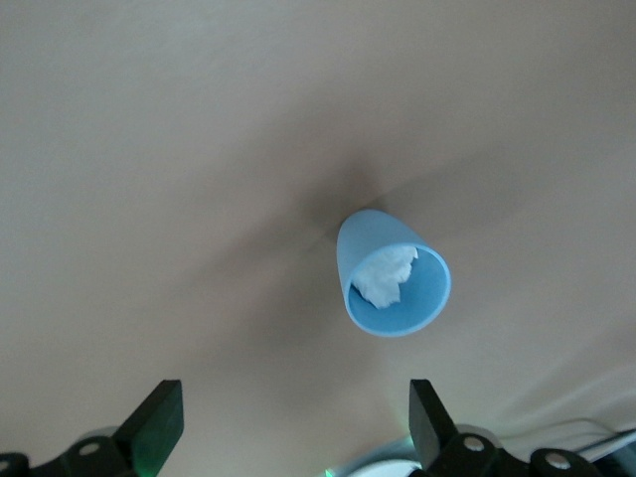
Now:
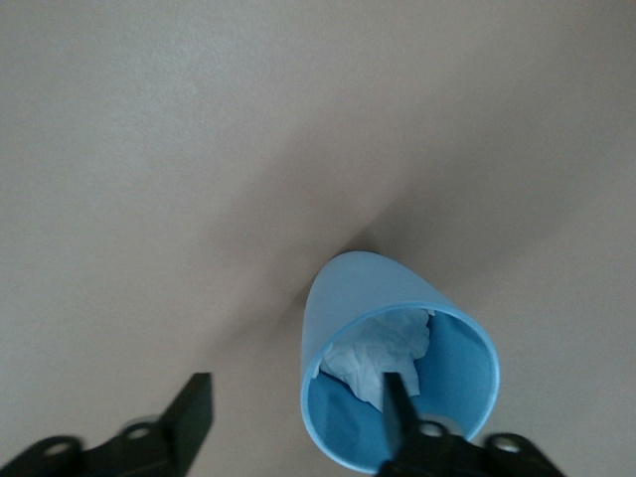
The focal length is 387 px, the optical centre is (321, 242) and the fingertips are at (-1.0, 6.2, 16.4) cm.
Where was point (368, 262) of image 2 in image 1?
[378, 218]
